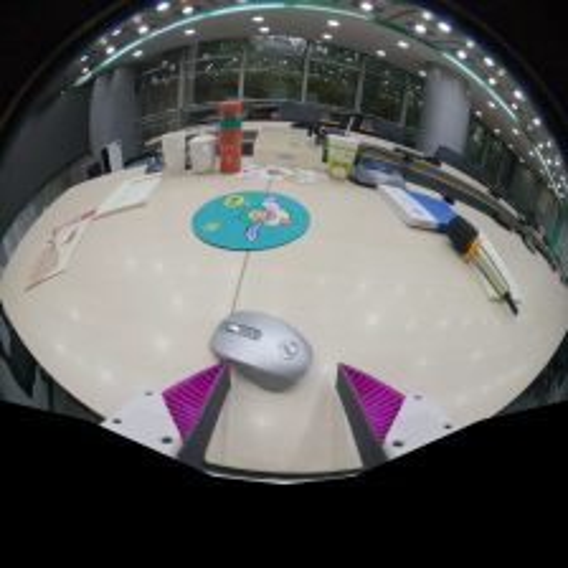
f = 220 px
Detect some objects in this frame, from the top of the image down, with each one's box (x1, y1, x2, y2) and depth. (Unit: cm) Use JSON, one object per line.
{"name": "red bottle", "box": [218, 101, 243, 172], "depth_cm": 46.7}
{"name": "cardboard box", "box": [254, 127, 322, 167], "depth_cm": 62.4}
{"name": "white paper cup", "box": [162, 132, 185, 175], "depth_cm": 49.9}
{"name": "white mug", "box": [190, 134, 218, 172], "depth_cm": 49.8}
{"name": "white paper cup", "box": [327, 134, 360, 183], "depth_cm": 49.2}
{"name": "white notepad", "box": [96, 172, 162, 218], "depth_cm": 46.4}
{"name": "blue and white box", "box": [378, 185, 456, 233], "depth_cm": 45.5}
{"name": "round teal mouse pad", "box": [193, 193, 309, 251], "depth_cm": 37.5}
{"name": "silver computer mouse", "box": [210, 312, 312, 390], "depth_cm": 18.5}

